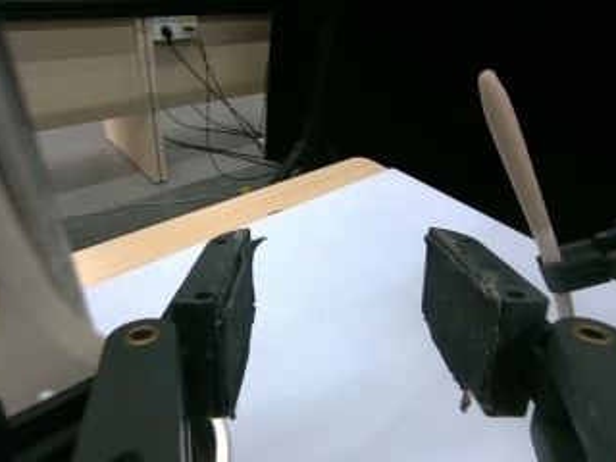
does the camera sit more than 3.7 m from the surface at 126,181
No

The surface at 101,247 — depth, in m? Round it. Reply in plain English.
The depth of the surface at 101,247 is 0.50 m.

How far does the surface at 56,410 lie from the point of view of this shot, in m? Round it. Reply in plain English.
The camera's distance to the surface at 56,410 comes out to 0.06 m.

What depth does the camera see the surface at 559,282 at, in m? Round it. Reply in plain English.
The camera sees the surface at 559,282 at a depth of 0.30 m.

